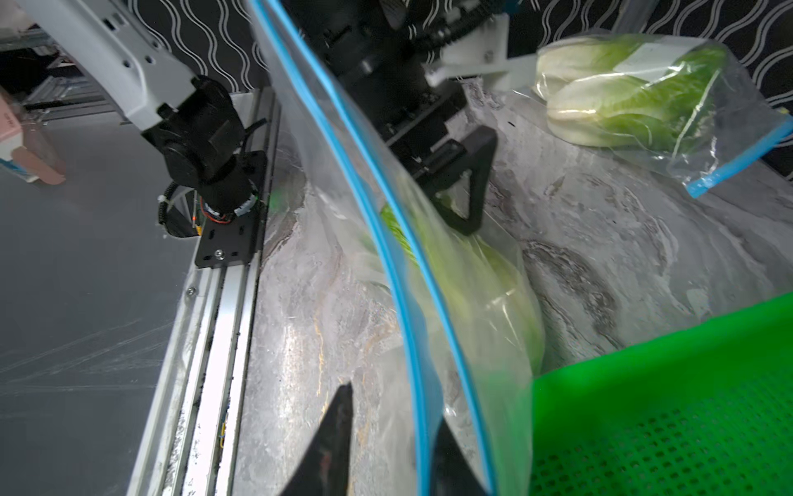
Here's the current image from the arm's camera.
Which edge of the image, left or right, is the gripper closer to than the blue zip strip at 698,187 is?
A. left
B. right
A. left
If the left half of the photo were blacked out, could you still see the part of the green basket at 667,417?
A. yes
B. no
A. yes
